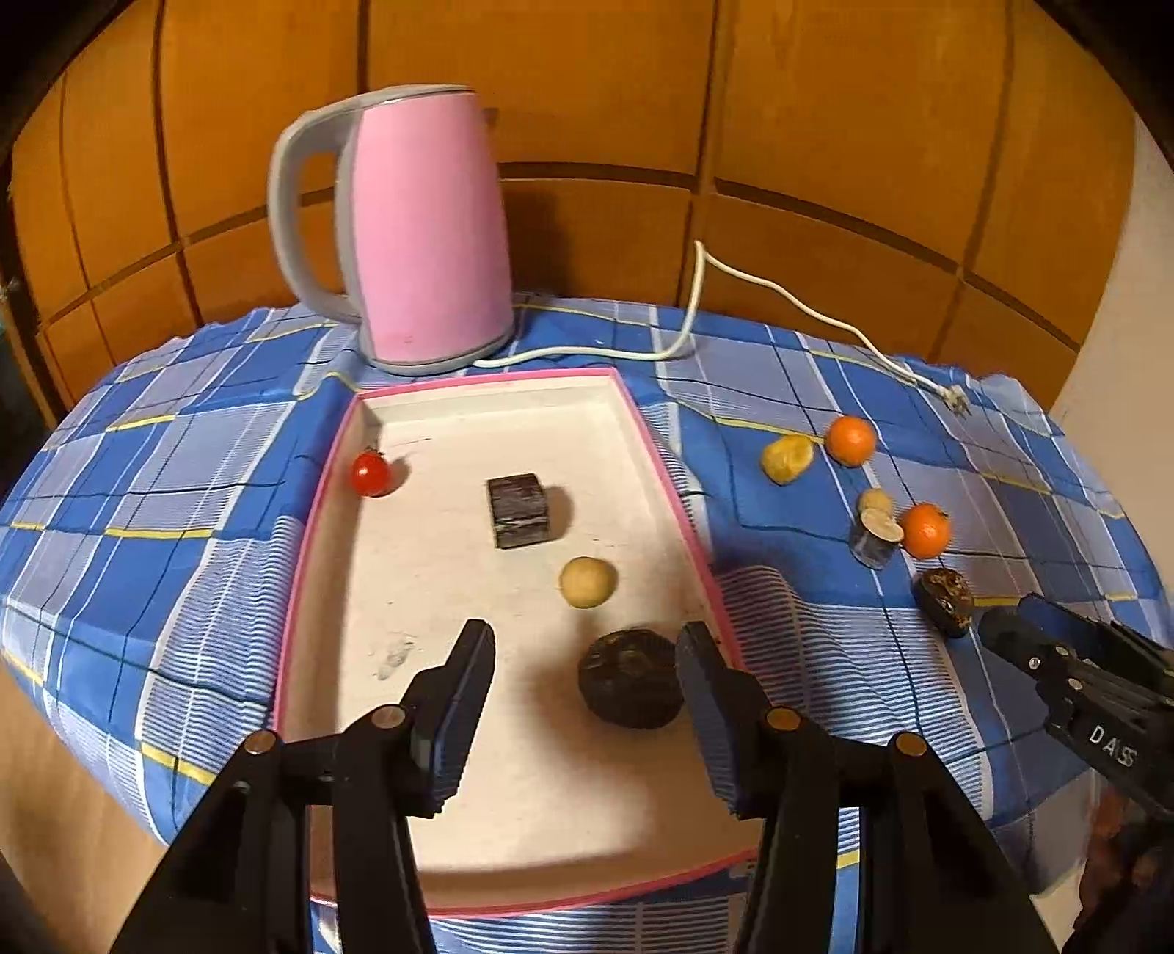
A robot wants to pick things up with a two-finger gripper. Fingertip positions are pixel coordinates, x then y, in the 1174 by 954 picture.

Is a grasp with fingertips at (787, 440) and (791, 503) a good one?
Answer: Yes

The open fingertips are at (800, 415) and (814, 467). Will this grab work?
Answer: No

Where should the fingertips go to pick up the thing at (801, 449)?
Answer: [[740, 467], [828, 473]]

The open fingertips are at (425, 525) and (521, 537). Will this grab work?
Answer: No

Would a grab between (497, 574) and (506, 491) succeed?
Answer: Yes

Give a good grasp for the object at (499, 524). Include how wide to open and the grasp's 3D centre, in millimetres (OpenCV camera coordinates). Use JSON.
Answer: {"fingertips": [[472, 537], [565, 519]], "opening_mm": 49, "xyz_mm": [-33, 8, 232]}

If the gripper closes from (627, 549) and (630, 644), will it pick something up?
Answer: No

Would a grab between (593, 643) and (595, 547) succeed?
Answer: Yes

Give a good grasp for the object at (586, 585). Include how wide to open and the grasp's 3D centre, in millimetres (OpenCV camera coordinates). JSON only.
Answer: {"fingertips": [[538, 587], [632, 595]], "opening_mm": 45, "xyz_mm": [1, 38, 212]}

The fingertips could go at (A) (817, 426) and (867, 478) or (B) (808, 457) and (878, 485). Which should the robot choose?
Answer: A

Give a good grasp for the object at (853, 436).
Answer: [[812, 436], [879, 467]]

